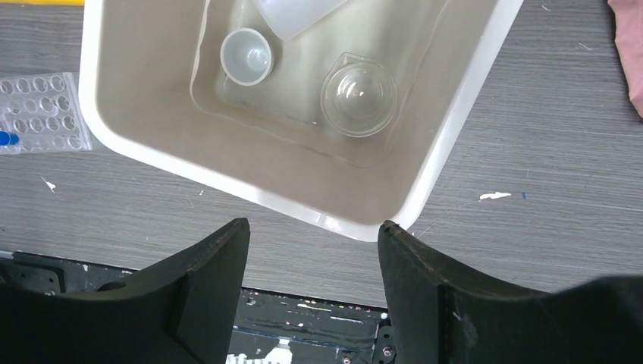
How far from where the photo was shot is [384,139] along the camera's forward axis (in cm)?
31.7

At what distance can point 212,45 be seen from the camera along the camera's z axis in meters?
0.301

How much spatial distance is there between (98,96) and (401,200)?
7.46 inches

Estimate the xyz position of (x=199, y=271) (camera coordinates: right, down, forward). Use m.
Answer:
(-0.032, 0.023, 0.089)

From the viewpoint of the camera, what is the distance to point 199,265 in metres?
0.090

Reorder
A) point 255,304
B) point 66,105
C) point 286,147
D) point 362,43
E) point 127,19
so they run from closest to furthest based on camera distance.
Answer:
point 127,19
point 286,147
point 362,43
point 66,105
point 255,304

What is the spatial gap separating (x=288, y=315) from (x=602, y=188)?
0.356 m

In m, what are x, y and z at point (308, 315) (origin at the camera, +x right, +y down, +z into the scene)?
(-0.011, 0.156, 0.397)

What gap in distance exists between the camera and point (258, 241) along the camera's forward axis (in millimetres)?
374

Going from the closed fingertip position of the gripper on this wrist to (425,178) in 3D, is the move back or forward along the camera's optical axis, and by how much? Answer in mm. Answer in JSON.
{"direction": "forward", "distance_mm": 31}

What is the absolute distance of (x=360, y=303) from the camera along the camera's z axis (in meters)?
0.382

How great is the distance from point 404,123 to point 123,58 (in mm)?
204

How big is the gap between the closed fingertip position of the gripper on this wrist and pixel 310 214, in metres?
0.047

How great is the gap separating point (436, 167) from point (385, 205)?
0.042 metres

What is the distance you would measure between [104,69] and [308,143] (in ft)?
0.575

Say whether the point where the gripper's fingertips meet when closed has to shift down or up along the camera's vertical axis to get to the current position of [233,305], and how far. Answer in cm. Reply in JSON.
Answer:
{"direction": "down", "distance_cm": 2.7}

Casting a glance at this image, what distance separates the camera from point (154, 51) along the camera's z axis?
0.745 feet

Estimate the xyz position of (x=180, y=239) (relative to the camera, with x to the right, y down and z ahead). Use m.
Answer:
(-0.162, 0.063, 0.387)

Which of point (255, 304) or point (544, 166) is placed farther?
point (255, 304)

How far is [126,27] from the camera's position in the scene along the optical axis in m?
0.197

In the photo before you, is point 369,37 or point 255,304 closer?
point 369,37

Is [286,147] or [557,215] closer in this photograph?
[286,147]

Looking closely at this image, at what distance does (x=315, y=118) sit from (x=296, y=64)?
54mm

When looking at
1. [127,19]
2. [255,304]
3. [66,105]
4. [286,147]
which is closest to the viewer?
[127,19]

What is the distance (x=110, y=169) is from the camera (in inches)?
14.57

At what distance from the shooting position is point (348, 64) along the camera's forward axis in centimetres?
30.0

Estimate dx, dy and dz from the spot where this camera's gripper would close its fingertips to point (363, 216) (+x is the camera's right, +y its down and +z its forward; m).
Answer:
(0.031, 0.000, 0.050)
